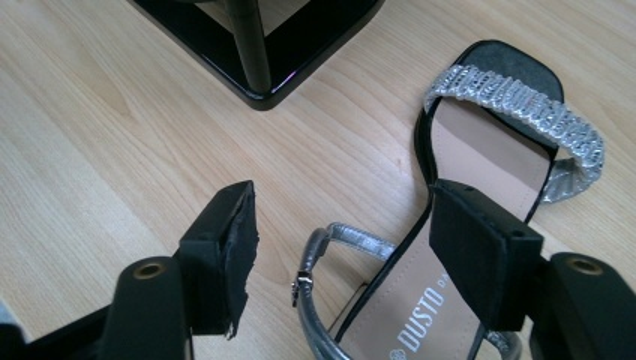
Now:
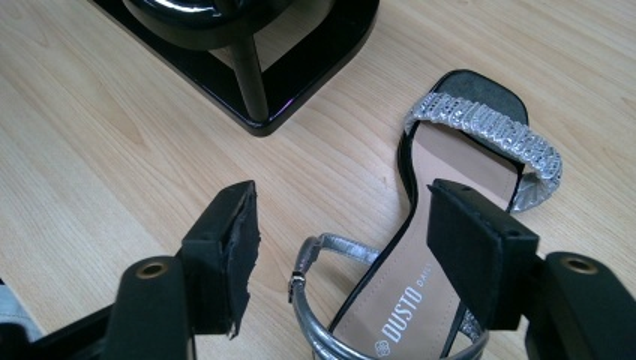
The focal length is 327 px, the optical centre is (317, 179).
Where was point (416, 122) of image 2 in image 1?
[437, 98]
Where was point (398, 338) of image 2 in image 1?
[416, 346]
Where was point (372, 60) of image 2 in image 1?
[388, 27]
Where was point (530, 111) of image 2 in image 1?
[565, 90]
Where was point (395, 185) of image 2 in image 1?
[410, 169]
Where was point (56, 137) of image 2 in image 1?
[31, 104]
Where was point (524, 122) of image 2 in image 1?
[561, 101]
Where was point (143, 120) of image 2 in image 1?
[130, 88]
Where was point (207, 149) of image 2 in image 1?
[202, 123]
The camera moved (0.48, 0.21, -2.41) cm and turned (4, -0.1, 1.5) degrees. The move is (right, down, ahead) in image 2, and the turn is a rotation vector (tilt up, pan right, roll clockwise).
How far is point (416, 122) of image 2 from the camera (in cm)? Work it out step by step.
Same point in image 1: (437, 98)
Lens distortion: small
Corrected for the turn = (437, 98) rotated by (-4, 0.1, -1.5) degrees = (434, 119)
Parallax in x = 434 − 416 = 18 px
Pixels from centre = 434 − 317 = 117 px
Depth = (focal length × move right − pixels from centre × move ahead) / parallax = (327 × 0.48 − 117 × (-2.41)) / 18 = (156.96 − (-281.97)) / 18 = 438.93 / 18 = 24.4 cm
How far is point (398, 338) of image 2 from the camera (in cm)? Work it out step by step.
Same point in image 1: (416, 346)
Lens distortion: small
Corrected for the turn = (416, 346) rotated by (-4, 0.1, -1.5) degrees = (425, 373)
Parallax in y = 373 − 338 = 35 px
Pixels from centre = 373 − 179 = 194 px
Depth = (focal length × move down − pixels from centre × move ahead) / parallax = (327 × 0.21 − 194 × (-2.41)) / 35 = (68.67 − (-467.54)) / 35 = 536.21 / 35 = 15.3 cm
